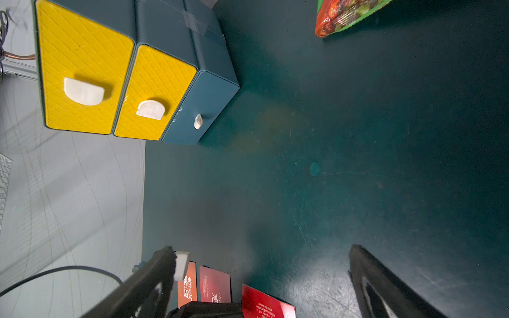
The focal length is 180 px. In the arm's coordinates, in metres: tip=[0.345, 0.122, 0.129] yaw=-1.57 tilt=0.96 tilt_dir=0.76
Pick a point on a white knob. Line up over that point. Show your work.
White knob: pixel (198, 122)
Where the gripper would land: (343, 226)
Error right in the picture ~ -0.218 m
Error up in the picture ~ 0.144 m
Picture right, in the arm's axes = (cos(yaw), sin(yaw)) = (cos(-1.57), sin(-1.57)) = (0.001, -1.000)
Picture up, in the arm's axes = (-sin(yaw), cos(yaw)) = (1.000, 0.001)
Move = error right * picture right + error up * picture up = -0.218 * (0.001, -1.000) + 0.144 * (1.000, 0.001) = (0.144, 0.218) m
New position = tip + move = (0.345, 0.122) + (0.144, 0.218) = (0.489, 0.340) m
Distance to move = sqrt(0.144**2 + 0.218**2) = 0.261 m
Lined up before the move (within 0.02 m)? 0.261 >= 0.02, so no
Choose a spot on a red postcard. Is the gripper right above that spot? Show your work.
Red postcard: pixel (260, 306)
Where the gripper would land: (343, 226)
Error right in the picture ~ -0.118 m
Error up in the picture ~ -0.115 m
Picture right, in the arm's axes = (cos(yaw), sin(yaw)) = (cos(-1.57), sin(-1.57)) = (0.001, -1.000)
Picture up, in the arm's axes = (-sin(yaw), cos(yaw)) = (1.000, 0.001)
Move = error right * picture right + error up * picture up = -0.118 * (0.001, -1.000) + (-0.115) * (1.000, 0.001) = (-0.115, 0.118) m
New position = tip + move = (0.345, 0.122) + (-0.115, 0.118) = (0.230, 0.240) m
Distance to move = sqrt((-0.115)**2 + 0.118**2) = 0.165 m
Lined up (within 0.02 m)? 0.165 >= 0.02, so no
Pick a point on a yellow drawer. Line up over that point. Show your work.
Yellow drawer: pixel (85, 52)
Where the gripper would land: (343, 226)
Error right in the picture ~ -0.171 m
Error up in the picture ~ 0.162 m
Picture right, in the arm's axes = (cos(yaw), sin(yaw)) = (cos(-1.57), sin(-1.57)) = (0.001, -1.000)
Picture up, in the arm's axes = (-sin(yaw), cos(yaw)) = (1.000, 0.001)
Move = error right * picture right + error up * picture up = -0.171 * (0.001, -1.000) + 0.162 * (1.000, 0.001) = (0.162, 0.171) m
New position = tip + move = (0.345, 0.122) + (0.162, 0.171) = (0.507, 0.293) m
Distance to move = sqrt(0.162**2 + 0.171**2) = 0.236 m
Lined up before the move (within 0.02 m)? 0.236 >= 0.02, so no
